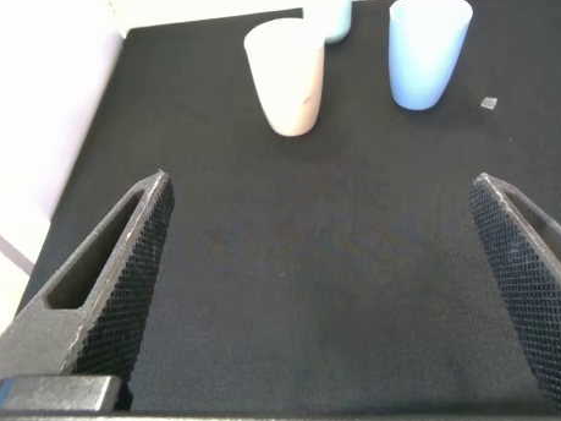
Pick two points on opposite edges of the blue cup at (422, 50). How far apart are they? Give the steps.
Actual span ≈ 6.8 cm
Endpoints: (388, 49), (458, 52)
Span in pixels = sqrt((458 - 388)^2 + (52 - 49)^2) = 70 px
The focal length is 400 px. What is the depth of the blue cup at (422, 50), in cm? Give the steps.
Distance from the camera = focal length * actual span / span in pixels = 400 * 6.8 / 70 = 38.9 cm
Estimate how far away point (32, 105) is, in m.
0.42
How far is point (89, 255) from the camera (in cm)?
9.2
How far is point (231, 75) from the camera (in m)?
0.54
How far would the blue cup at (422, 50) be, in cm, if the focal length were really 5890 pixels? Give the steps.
Distance from the camera = focal length * actual span / span in pixels = 5890 * 6.8 / 70 = 572.2 cm
